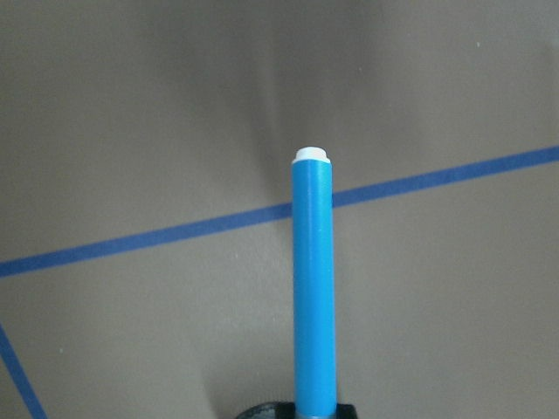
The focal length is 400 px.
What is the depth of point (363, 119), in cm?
24.2
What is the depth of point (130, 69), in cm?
22.6
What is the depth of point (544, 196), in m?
0.265
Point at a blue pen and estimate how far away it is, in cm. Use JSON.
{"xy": [311, 168], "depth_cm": 14.3}
